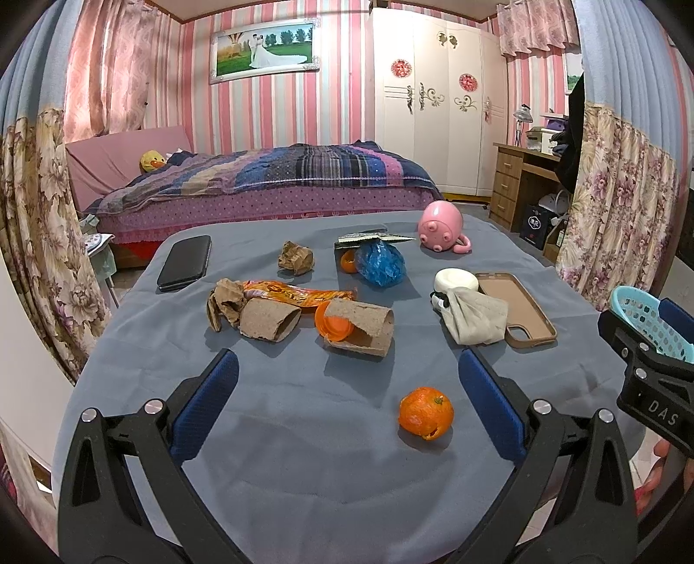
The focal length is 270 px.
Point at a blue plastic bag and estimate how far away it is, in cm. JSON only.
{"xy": [379, 261], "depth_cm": 31.4}
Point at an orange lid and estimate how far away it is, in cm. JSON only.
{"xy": [336, 329], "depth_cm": 25.4}
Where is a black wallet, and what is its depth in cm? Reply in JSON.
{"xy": [189, 255], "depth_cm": 39.2}
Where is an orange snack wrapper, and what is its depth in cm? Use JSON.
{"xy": [276, 290], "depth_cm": 31.3}
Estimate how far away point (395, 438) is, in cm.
16.9
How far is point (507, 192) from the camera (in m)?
1.95
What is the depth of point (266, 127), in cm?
270.2
